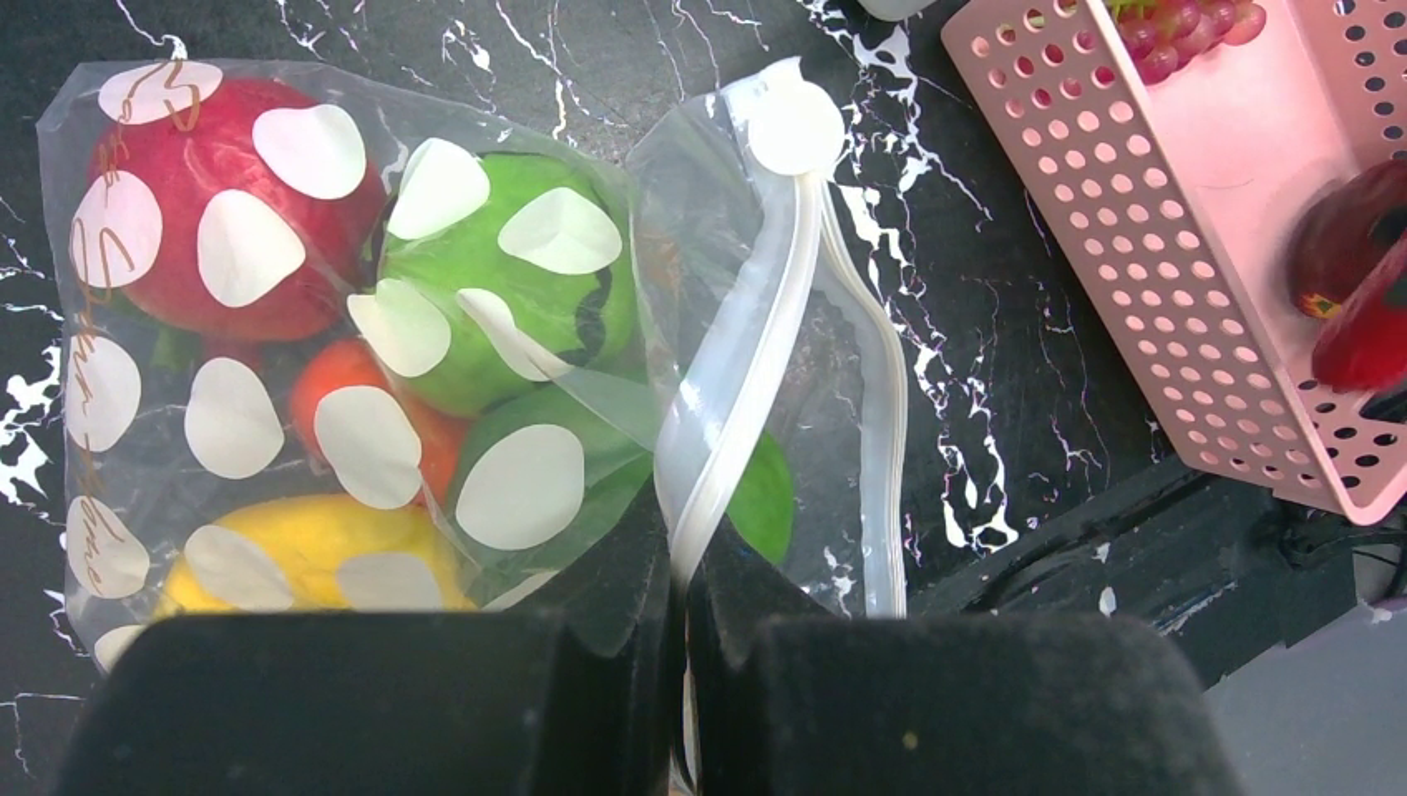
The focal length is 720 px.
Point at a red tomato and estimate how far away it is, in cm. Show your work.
Location: (218, 199)
Opposite edges: (212, 92), (282, 341)
Apparent span = sqrt((282 - 212)^2 + (341 - 92)^2) = 259 px
True span ≈ 6.1 cm
Distance from the camera = focal length * true span / apparent span = 720 * 6.1 / 259 = 17.0 cm
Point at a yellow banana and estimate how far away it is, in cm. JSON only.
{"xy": [316, 556], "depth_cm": 18.2}
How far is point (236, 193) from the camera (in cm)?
16.8
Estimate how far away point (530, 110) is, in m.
0.27
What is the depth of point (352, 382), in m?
0.18
